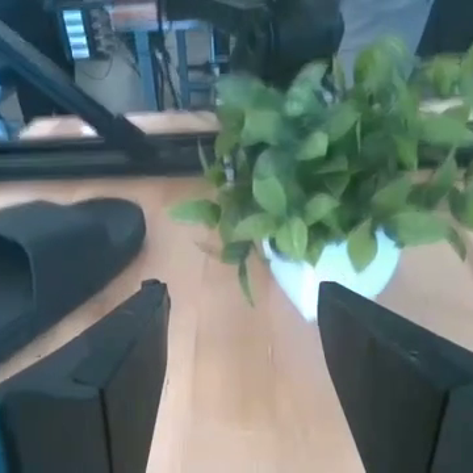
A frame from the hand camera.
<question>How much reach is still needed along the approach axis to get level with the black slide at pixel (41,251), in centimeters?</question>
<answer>13.4 centimeters.</answer>
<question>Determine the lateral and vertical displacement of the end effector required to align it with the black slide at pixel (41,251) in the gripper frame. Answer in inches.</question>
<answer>Left 4.3 inches, down 1.6 inches.</answer>
